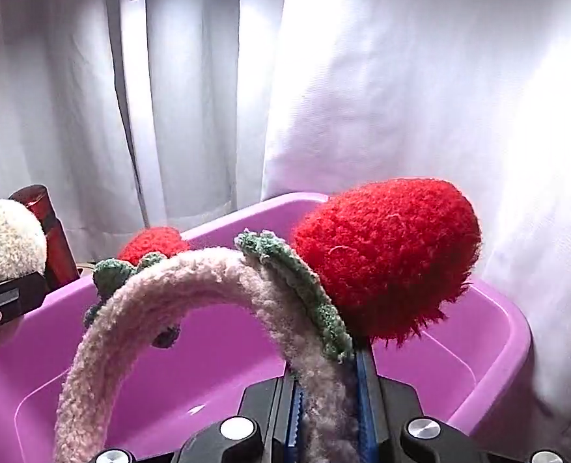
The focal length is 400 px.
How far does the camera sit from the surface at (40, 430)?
25.8 centimeters.
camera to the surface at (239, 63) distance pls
42.8 centimeters.
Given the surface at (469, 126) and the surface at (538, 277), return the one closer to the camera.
The surface at (538, 277).
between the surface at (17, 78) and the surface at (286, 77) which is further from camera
The surface at (17, 78).
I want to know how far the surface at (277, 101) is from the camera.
33.3 centimeters.
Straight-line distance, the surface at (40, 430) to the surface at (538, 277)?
39.3 centimeters.
